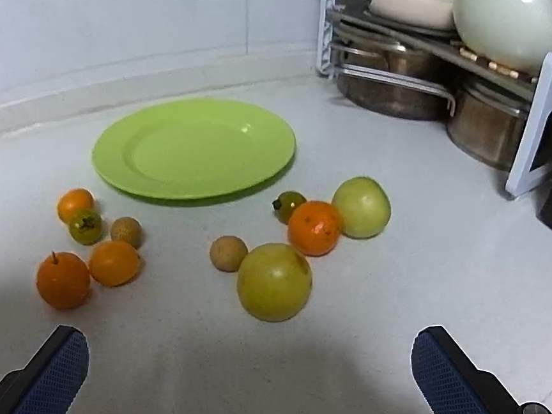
### When the big yellow-green fruit located at (275, 274) is moved to the cream pot located at (516, 11), does it go right or left in the photo?
Right.

### Is the big yellow-green fruit located at (275, 274) narrower than a width of 2 centimeters? Return a boolean.
False

### Starting at the cream pot located at (516, 11) in the picture, would you move down or up to reach the big yellow-green fruit located at (275, 274)?
Down.

